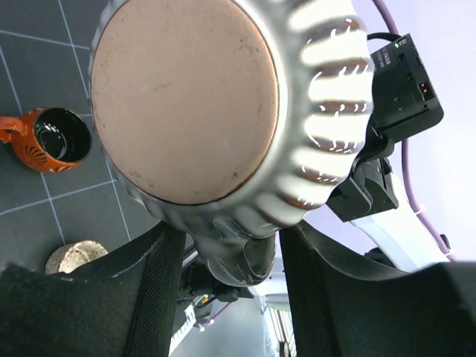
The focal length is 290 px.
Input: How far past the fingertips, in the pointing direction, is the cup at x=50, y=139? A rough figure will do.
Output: 20 cm
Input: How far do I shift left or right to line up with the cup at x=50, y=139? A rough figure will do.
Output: left 24 cm
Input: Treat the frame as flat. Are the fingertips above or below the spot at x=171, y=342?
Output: above
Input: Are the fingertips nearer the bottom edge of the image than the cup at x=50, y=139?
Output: yes
